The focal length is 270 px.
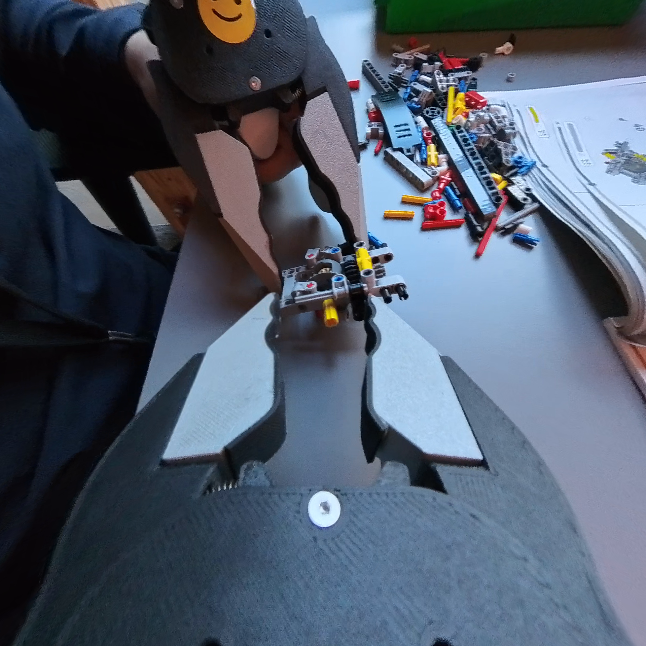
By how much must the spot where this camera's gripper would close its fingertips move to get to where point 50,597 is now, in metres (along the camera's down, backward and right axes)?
(0.057, 0.110, -0.042)

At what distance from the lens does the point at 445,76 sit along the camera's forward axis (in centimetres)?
27.9

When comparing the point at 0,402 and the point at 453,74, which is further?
the point at 453,74

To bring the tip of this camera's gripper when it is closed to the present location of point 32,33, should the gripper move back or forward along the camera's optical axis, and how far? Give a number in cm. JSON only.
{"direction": "forward", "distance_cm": 5.5}

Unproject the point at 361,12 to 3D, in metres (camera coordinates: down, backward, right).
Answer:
(-0.417, -0.364, 0.052)

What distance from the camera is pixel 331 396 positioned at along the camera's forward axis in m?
0.160

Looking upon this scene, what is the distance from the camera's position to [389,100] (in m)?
0.255

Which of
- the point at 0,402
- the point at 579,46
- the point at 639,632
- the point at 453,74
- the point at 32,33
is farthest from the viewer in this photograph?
the point at 579,46

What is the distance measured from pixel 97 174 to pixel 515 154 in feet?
1.393

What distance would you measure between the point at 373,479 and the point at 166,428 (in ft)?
0.367

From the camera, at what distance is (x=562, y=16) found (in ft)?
0.994

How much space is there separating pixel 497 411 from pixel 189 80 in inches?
7.38

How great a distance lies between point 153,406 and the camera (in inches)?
2.91

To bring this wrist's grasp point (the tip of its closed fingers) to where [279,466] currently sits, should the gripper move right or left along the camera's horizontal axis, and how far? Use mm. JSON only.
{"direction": "left", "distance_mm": 23}

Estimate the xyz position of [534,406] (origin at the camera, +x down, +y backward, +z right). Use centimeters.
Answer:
(4.6, -15.0, 11.7)

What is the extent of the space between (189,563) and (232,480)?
0.023 meters

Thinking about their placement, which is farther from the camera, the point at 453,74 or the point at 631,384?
the point at 453,74

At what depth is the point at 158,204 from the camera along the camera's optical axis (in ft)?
3.184

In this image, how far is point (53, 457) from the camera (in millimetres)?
155

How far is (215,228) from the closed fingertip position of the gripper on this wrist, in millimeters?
127

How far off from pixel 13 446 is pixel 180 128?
0.186 metres

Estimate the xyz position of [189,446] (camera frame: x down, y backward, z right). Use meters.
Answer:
(0.029, -0.064, -0.031)

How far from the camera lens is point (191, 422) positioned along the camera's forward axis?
70mm

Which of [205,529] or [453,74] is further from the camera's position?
[453,74]

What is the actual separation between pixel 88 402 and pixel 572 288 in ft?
1.050

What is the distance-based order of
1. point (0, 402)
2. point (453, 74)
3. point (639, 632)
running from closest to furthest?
point (639, 632)
point (0, 402)
point (453, 74)

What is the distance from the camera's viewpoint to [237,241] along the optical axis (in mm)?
158
